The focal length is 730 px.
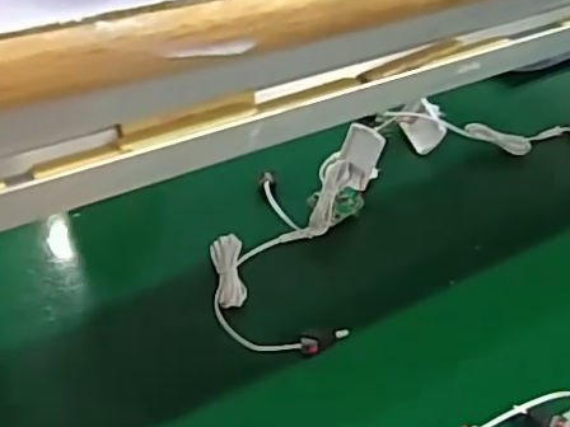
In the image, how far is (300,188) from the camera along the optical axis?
0.726 metres

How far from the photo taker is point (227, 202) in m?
0.741

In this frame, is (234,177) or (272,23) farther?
(234,177)

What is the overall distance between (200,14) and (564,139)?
0.838 meters

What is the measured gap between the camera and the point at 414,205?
2.675 ft

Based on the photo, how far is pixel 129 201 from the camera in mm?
762

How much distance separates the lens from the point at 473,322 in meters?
0.664

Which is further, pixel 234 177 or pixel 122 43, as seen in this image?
pixel 234 177

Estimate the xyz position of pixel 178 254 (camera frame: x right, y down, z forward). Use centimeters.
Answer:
(-11.1, 4.3, 75.2)

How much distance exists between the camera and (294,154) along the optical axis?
0.759 metres

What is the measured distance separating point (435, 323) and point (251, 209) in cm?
21.0

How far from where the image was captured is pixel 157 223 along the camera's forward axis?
0.758 metres

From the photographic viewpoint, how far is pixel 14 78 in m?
0.124

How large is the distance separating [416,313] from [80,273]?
344mm

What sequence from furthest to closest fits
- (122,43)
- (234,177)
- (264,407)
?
(234,177) > (264,407) > (122,43)

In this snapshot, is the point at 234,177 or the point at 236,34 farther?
the point at 234,177

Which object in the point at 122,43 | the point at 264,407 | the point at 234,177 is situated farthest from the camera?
the point at 234,177

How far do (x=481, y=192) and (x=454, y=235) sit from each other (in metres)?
0.060

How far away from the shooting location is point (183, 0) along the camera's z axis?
142 mm

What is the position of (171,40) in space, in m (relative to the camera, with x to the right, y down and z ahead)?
(-0.022, -0.032, 0.138)

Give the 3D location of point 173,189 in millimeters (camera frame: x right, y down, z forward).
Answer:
(-117, -24, 756)

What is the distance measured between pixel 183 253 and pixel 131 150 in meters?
0.598

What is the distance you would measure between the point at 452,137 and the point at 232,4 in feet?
2.295
